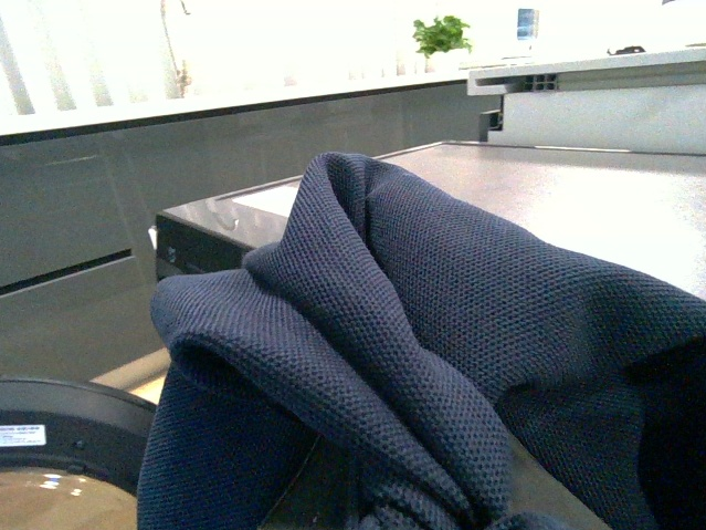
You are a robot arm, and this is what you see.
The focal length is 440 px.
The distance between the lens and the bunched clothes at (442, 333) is 2.9 inches.
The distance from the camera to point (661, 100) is 22.0 inches.
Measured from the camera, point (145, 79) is 62.6 inches away.
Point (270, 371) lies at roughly 2.5 inches from the camera.
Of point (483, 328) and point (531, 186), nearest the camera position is point (483, 328).
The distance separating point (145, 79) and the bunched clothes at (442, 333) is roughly 72.2 inches.
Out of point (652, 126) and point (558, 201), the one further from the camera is point (652, 126).
